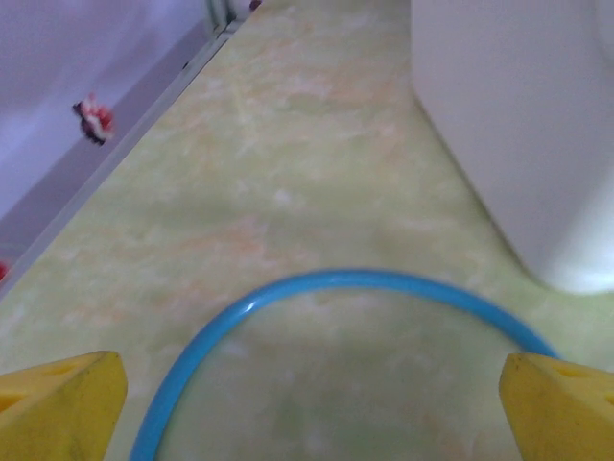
> How far does the camera sit from the blue tube at column 326, row 280?
18.1 cm
> What's farther from the viewpoint: the point at column 412, row 84 or the point at column 321, row 444?
the point at column 412, row 84
> depth of the bin at column 518, row 126
14.8 cm
> If you measured straight from the point at column 206, row 18 to the point at column 412, row 84 with a ruler, what would you get?
30.0 cm
> What distance is the point at column 115, row 60 from the camera at?
35.0 cm
> From the camera, how far is the point at column 430, row 438?
13.6 cm
> Which sits closer to the camera, the point at column 206, row 18 or the point at column 180, row 86, in this frame?
the point at column 180, row 86
